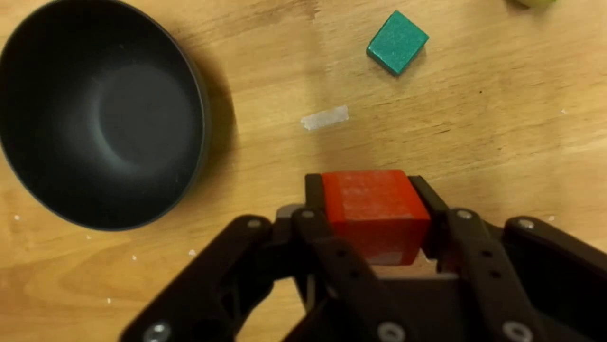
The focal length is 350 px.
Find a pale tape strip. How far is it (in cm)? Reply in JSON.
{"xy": [326, 117], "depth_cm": 29.7}
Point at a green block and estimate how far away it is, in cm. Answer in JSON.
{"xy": [398, 42], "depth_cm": 25.7}
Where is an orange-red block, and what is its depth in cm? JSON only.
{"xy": [372, 197], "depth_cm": 14.0}
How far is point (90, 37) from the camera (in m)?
0.279
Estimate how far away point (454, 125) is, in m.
0.283
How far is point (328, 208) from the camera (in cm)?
13.5
